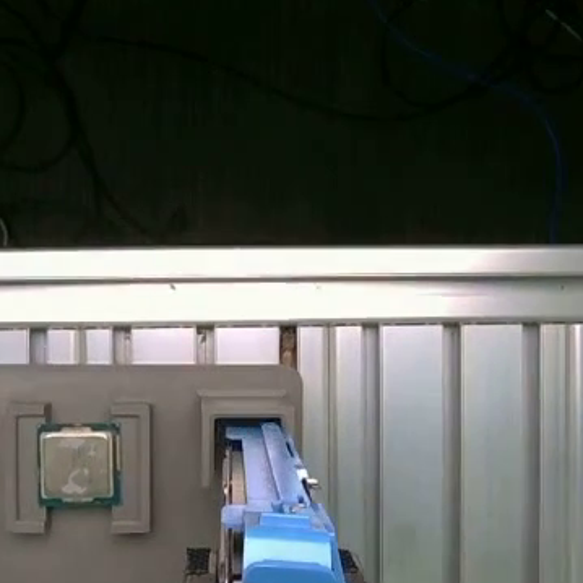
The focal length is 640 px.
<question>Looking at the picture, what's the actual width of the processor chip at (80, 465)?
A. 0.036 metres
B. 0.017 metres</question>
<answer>A. 0.036 metres</answer>
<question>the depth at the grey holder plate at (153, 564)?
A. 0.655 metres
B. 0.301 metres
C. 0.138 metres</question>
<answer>B. 0.301 metres</answer>
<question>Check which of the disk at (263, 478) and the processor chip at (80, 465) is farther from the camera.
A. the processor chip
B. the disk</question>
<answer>A. the processor chip</answer>
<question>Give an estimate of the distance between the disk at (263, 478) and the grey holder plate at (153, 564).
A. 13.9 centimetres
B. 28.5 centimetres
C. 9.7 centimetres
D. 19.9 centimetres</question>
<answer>A. 13.9 centimetres</answer>
